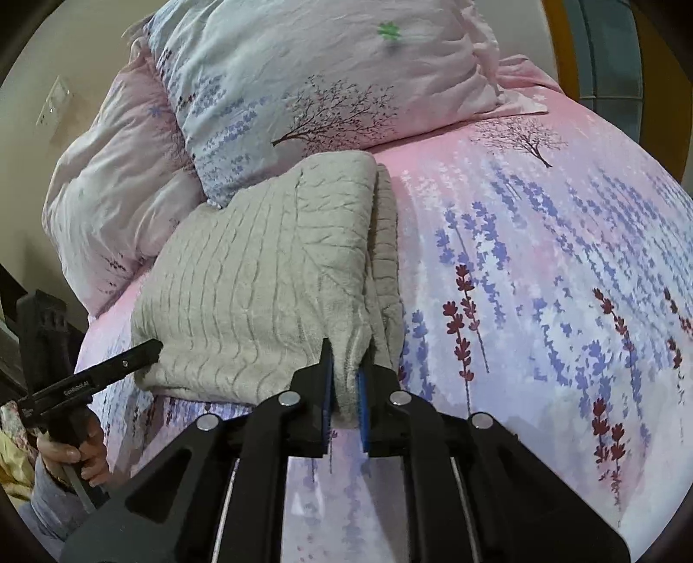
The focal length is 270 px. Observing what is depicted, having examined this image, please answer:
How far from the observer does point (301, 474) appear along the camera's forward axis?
4.60 inches

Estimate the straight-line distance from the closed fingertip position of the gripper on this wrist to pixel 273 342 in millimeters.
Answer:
41

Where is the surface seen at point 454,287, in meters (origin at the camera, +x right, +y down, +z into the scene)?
(0.063, 0.003, 0.144)

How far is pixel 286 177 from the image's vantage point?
212 millimetres

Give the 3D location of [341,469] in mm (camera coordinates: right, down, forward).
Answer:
(-2, 96, 112)

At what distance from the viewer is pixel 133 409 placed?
0.659 feet

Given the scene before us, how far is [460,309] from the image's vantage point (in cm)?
13.5

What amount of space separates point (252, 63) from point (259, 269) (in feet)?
0.744

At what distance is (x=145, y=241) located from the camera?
340 millimetres

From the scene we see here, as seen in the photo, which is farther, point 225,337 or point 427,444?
point 225,337

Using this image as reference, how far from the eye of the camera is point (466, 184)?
187 millimetres

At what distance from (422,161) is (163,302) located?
0.267 metres

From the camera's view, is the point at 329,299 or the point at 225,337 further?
the point at 225,337

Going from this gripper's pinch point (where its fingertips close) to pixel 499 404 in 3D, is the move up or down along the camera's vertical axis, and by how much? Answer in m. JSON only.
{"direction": "down", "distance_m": 0.019}

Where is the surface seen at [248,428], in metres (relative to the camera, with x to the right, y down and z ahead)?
(-0.027, 0.041, 0.063)

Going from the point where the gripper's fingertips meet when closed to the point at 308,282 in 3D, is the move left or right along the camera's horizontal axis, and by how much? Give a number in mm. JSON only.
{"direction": "left", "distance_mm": 19}

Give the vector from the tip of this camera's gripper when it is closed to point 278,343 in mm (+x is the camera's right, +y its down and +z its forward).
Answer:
(-36, -4, 7)

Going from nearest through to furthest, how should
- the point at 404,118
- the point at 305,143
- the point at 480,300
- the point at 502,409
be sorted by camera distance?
the point at 502,409, the point at 480,300, the point at 404,118, the point at 305,143

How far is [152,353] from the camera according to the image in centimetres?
17.1

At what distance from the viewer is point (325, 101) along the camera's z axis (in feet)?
0.723

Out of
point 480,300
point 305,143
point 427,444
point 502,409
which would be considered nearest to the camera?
point 427,444

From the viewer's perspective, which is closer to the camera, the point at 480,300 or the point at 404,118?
the point at 480,300

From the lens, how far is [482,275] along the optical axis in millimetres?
140

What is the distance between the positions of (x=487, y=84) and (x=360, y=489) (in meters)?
0.405

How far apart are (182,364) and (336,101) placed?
26.9 centimetres

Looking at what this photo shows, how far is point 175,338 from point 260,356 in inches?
3.69

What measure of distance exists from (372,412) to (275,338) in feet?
0.251
